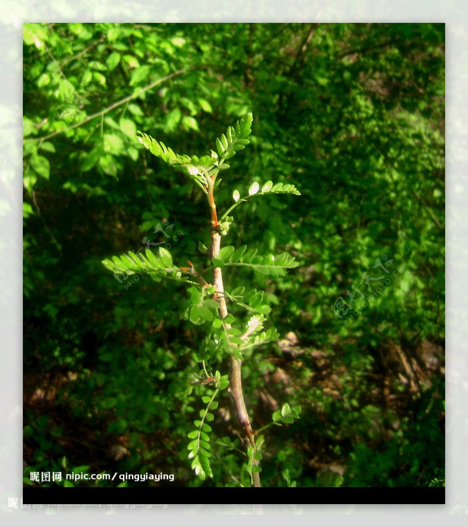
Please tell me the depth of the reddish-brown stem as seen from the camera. 689 mm
